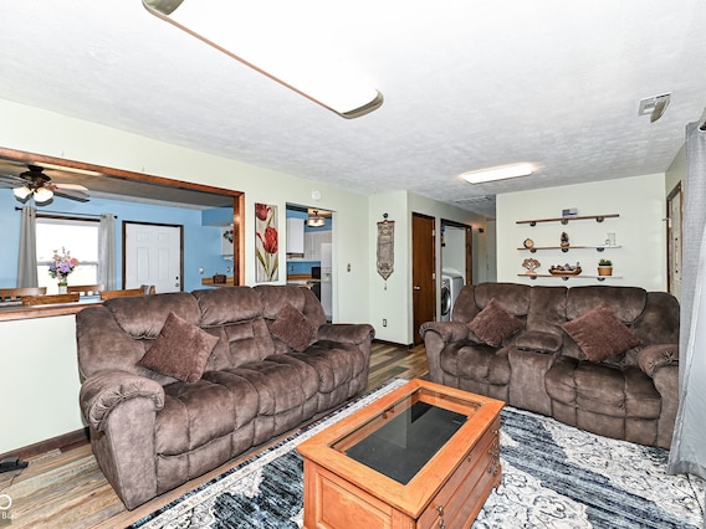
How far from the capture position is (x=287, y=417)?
2.53 metres

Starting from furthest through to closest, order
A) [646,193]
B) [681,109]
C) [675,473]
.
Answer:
1. [646,193]
2. [681,109]
3. [675,473]

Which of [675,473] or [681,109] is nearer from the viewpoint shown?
[675,473]

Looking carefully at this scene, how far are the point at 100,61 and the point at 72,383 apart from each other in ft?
7.61

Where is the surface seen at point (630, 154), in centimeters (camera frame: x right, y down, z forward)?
(291, -115, 344)

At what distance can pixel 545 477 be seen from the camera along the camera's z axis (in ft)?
6.65

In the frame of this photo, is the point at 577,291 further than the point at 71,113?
Yes

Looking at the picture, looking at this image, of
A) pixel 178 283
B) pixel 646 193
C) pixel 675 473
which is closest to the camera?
pixel 675 473

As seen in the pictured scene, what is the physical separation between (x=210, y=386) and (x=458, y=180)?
3.84 meters

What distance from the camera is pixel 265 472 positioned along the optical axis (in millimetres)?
2113

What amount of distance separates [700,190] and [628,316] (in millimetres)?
1419

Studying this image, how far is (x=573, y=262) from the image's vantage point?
488cm

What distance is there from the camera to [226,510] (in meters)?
1.79

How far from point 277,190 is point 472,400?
3.21 m

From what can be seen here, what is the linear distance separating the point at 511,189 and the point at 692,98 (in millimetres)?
2855

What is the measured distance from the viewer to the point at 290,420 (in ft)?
8.38

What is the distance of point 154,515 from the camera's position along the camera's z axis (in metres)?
1.76

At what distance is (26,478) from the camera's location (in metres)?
2.13

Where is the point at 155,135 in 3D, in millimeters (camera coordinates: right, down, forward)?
(-1740, -1138, 2973)

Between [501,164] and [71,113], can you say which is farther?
[501,164]

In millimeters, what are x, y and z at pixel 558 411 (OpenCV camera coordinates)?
(1678, 1199, 2687)

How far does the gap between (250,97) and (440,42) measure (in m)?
1.27

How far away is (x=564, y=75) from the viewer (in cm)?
198
